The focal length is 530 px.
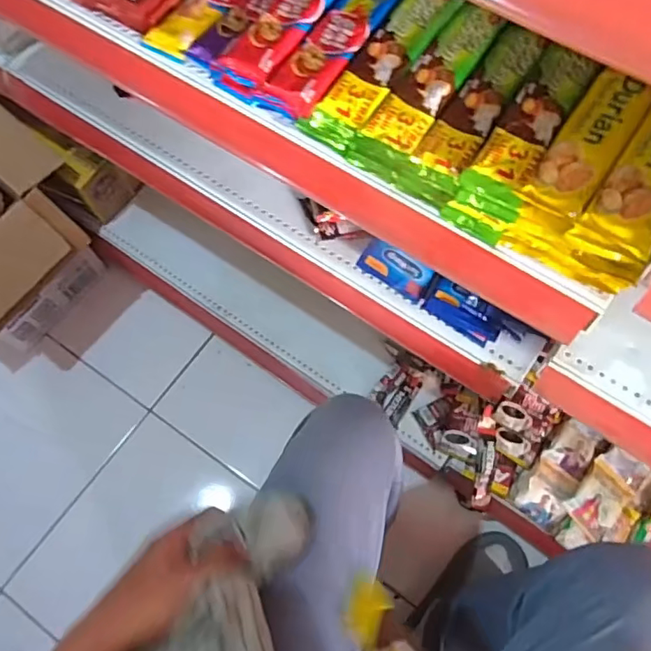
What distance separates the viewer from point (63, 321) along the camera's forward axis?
3.824ft

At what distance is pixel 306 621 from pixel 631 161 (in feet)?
1.44

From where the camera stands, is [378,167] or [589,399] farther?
[589,399]

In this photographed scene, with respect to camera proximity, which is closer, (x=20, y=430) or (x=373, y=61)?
(x=373, y=61)

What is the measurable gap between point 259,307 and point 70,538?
0.57m

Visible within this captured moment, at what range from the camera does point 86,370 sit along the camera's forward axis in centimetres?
114.1

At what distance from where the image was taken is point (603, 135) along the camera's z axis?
0.42 metres

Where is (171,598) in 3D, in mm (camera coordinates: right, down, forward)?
(-110, 197, 368)

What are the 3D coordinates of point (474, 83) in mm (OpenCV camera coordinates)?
(131, -209, 483)

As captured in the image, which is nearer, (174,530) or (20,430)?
(174,530)

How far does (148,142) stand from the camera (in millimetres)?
798

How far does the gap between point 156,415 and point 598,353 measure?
2.759 feet

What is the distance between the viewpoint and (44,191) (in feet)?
3.10

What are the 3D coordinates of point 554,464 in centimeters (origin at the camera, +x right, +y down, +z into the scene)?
(36.3, 22.2, 82.4)

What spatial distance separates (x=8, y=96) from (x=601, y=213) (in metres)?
0.93

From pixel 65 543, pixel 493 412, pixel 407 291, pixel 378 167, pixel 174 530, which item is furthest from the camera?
pixel 65 543

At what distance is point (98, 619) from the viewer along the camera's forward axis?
1.144 ft

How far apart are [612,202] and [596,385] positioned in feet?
0.73

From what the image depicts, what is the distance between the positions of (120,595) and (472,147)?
43.6 centimetres

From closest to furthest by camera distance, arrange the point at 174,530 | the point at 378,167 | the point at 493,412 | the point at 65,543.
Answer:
the point at 174,530 → the point at 378,167 → the point at 493,412 → the point at 65,543

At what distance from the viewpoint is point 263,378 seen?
1.10 metres

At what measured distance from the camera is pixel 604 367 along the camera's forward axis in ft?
1.74

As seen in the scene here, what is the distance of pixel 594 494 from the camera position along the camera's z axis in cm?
80.6
